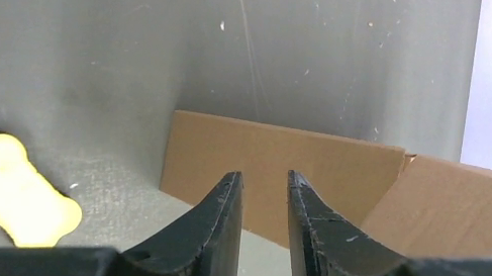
Is the cardboard seen at (424, 205) right of the gripper or left of it?
Right, judging by the image.
